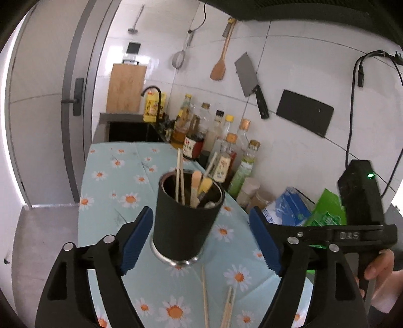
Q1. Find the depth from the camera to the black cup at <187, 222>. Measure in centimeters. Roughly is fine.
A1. approximately 21 centimeters

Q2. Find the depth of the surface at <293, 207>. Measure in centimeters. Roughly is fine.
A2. approximately 35 centimeters

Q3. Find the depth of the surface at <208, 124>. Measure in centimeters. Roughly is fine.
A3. approximately 63 centimeters

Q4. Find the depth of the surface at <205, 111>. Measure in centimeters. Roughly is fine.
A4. approximately 63 centimeters

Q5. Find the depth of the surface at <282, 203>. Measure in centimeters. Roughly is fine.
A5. approximately 39 centimeters

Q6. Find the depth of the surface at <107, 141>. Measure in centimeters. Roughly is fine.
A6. approximately 65 centimeters

